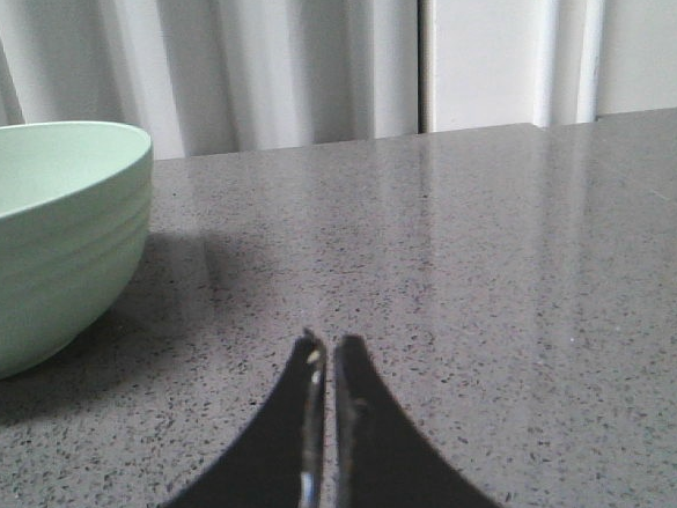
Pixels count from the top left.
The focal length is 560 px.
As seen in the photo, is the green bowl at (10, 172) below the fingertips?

no

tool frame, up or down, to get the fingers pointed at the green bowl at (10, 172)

down

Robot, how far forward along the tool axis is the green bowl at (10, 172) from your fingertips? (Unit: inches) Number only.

10.3

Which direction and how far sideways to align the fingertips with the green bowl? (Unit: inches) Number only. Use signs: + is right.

-7.9

